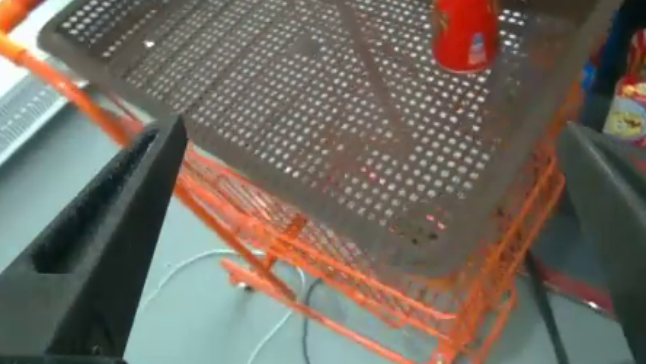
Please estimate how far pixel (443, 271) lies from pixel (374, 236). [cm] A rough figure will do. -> roughly 5 cm
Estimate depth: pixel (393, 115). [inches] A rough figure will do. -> roughly 18 in
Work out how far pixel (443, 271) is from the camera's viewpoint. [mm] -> roughly 298 mm
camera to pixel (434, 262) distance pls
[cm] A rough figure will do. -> roughly 30 cm
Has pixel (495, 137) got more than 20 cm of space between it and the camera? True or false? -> true
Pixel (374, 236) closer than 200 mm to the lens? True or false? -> false
